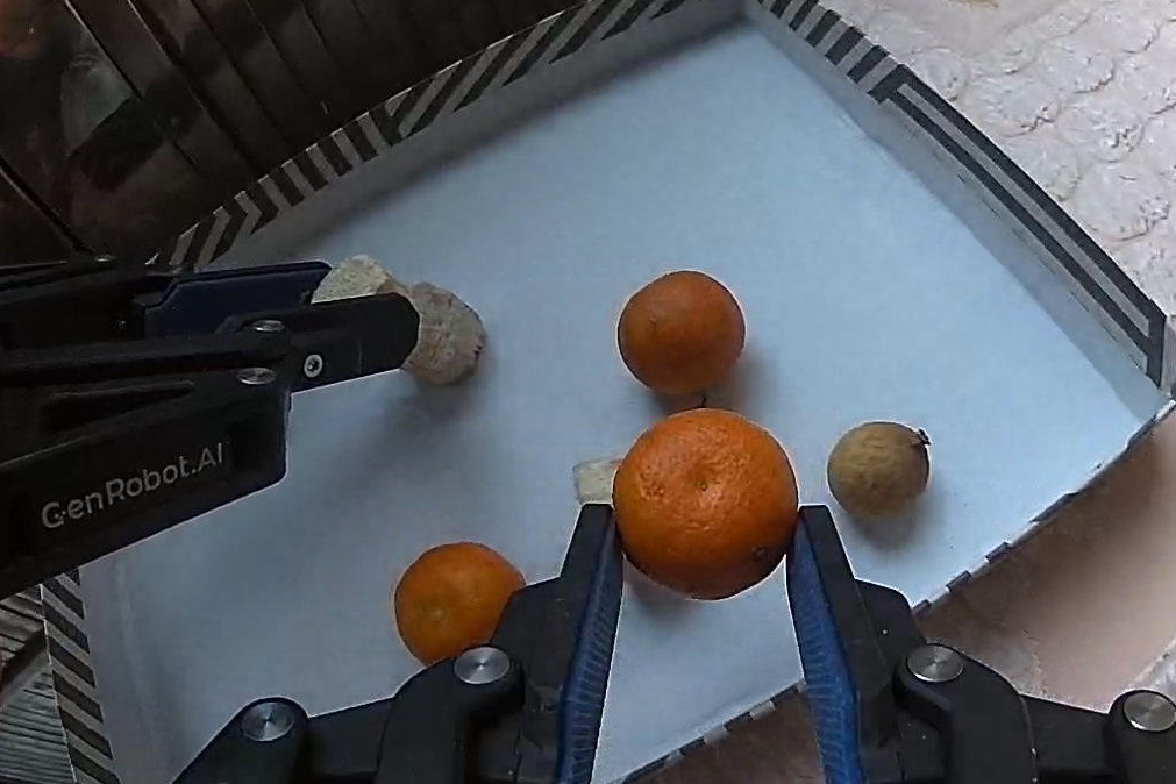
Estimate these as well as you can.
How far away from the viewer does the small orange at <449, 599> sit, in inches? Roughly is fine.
6 inches
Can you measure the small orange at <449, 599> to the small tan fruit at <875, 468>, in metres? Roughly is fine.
0.10 metres
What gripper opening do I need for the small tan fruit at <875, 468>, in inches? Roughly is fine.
1 inch
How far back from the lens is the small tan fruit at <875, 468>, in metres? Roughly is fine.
0.16 metres
